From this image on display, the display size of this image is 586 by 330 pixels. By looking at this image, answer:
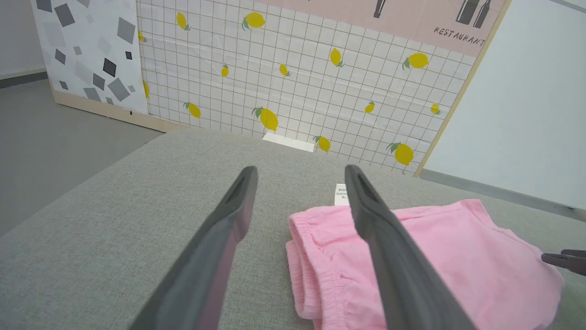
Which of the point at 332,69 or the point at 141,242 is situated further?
the point at 332,69

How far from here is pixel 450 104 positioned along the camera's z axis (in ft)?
2.672

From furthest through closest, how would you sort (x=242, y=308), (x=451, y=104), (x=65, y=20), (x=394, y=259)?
1. (x=65, y=20)
2. (x=451, y=104)
3. (x=242, y=308)
4. (x=394, y=259)

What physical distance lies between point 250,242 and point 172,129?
98.7 cm

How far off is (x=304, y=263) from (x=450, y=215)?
235mm

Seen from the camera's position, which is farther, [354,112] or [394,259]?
[354,112]

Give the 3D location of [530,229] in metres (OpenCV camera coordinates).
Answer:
(0.406, 0.124, 0.360)

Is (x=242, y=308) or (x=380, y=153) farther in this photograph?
(x=380, y=153)

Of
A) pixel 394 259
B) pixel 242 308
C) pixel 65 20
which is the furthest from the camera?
pixel 65 20

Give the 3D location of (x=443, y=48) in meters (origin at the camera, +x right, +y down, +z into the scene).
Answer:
(0.513, -0.363, 0.741)

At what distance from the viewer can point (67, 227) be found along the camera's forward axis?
0.761 ft

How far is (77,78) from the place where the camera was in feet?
3.348

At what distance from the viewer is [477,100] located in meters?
0.947

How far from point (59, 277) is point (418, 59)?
975 mm

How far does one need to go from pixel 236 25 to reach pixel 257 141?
1.891 ft

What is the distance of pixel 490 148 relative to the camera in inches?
40.63

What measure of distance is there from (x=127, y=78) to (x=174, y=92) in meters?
0.226

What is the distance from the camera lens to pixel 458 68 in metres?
0.760

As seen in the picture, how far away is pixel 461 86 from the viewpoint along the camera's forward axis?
78.2cm

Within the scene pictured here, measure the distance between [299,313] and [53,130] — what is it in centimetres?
133.5

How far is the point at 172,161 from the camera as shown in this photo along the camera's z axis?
0.362 m

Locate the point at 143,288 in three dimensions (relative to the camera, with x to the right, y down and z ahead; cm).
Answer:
(-12.9, 11.6, 19.2)

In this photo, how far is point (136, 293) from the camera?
0.617 ft
